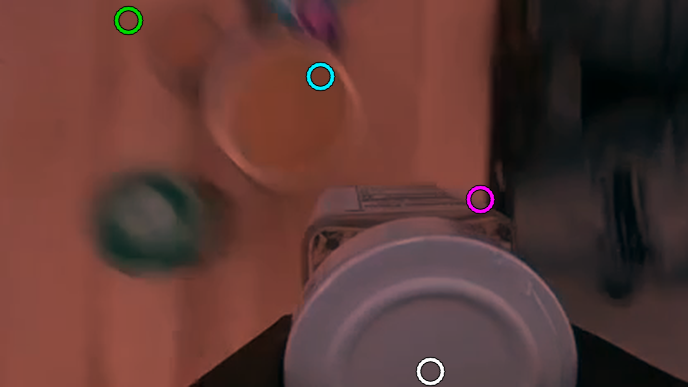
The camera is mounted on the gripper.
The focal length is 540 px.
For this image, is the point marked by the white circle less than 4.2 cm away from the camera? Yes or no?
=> no
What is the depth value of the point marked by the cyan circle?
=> 22.1 cm
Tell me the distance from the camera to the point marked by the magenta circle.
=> 34.0 cm
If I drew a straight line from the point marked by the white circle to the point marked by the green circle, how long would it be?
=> 30.9 cm
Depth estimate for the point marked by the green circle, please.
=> 32.3 cm
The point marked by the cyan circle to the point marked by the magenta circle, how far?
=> 16.1 cm
